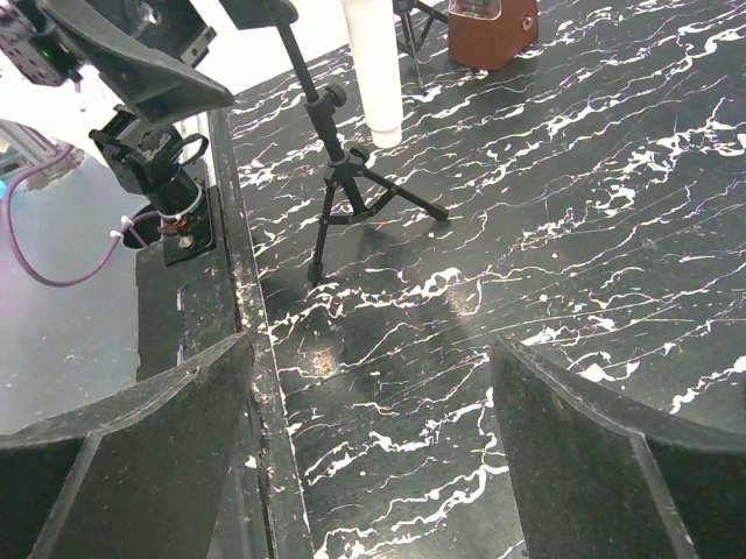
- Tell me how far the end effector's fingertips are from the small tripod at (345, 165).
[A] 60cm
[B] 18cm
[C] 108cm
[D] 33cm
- [D] 33cm
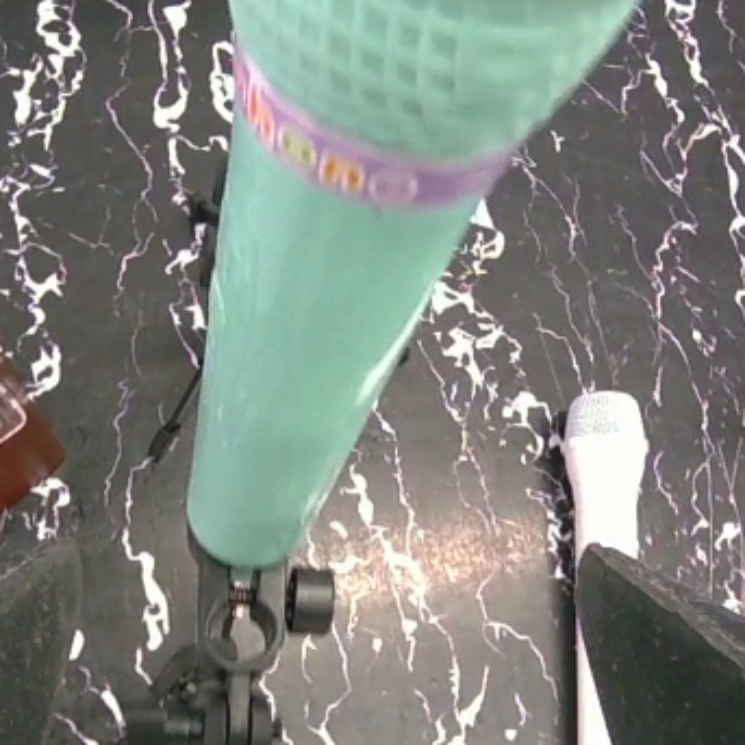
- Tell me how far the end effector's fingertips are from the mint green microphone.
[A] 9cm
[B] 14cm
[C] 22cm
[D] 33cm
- [A] 9cm
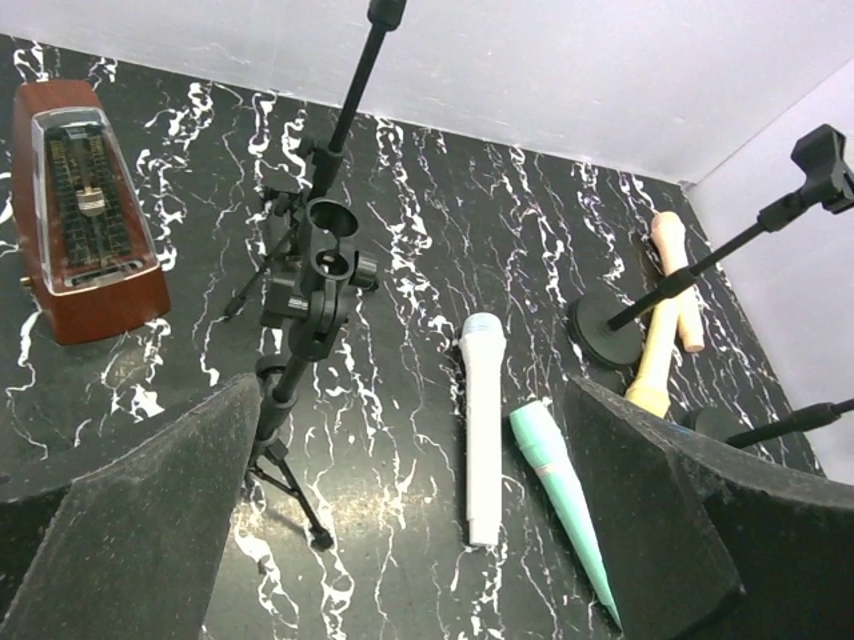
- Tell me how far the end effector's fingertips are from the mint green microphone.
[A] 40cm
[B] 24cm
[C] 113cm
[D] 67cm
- [A] 40cm
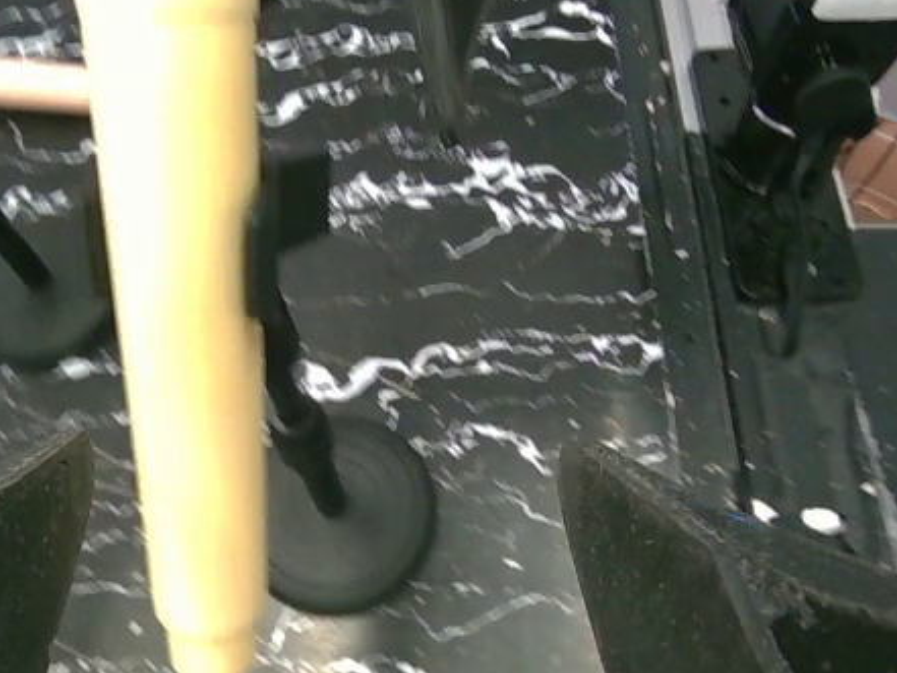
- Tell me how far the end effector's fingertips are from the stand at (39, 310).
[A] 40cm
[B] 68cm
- [A] 40cm
